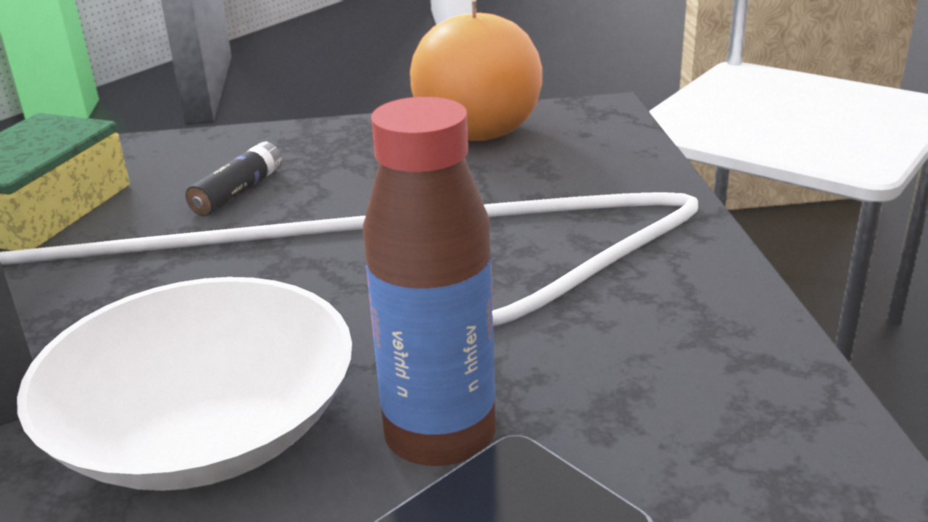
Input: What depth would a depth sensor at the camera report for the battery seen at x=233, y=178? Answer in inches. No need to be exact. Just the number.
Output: 21
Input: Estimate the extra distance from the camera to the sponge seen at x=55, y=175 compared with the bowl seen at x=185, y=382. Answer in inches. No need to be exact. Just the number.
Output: 5
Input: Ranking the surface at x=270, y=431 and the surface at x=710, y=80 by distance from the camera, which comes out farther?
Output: surface at x=710, y=80
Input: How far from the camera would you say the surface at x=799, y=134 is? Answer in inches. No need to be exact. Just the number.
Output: 61
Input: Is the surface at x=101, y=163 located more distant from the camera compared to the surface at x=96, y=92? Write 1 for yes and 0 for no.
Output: 0
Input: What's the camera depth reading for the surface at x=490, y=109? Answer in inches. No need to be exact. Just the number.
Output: 22
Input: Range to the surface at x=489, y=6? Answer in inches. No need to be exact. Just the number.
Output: 155
